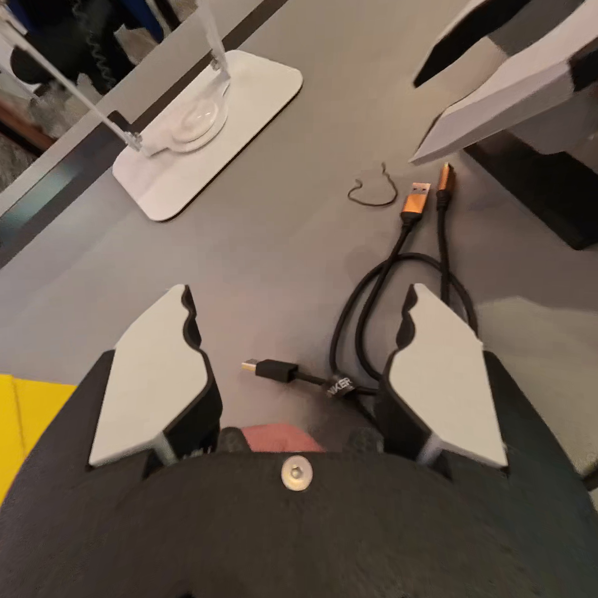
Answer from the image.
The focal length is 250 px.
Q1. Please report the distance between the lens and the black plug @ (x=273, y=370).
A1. ~15.9 cm

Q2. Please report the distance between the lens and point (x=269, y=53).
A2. ~30.6 cm

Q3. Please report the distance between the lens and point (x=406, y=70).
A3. ~22.9 cm

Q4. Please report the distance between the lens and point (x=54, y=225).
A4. ~32.9 cm

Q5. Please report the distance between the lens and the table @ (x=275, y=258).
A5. ~20.6 cm

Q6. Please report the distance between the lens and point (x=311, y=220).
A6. ~20.8 cm

